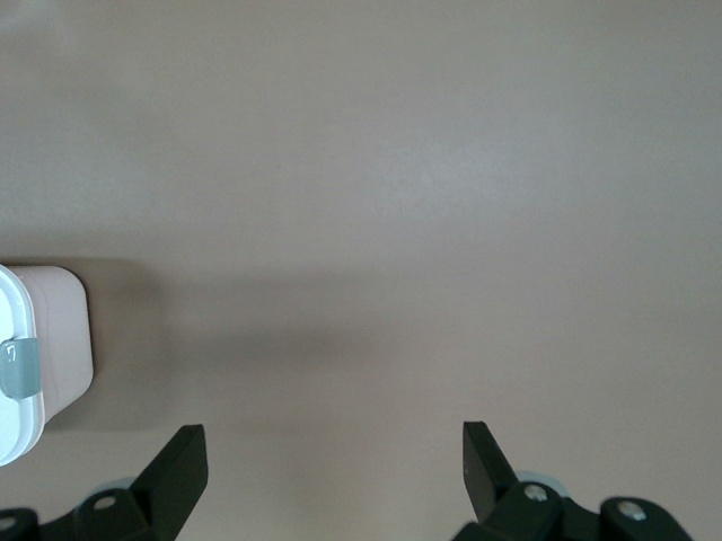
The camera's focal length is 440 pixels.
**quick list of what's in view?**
white container with clip lid, black gripper fingers, plain surface

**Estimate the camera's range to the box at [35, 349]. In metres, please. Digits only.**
0.484

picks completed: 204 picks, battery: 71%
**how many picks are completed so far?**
204 picks have been completed.

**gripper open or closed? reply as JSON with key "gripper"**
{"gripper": "open"}

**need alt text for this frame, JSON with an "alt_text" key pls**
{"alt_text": "Wrist view of a plain grey-beige surface with a white clip-lid container cut off at the left edge and two black gripper fingers at the bottom"}

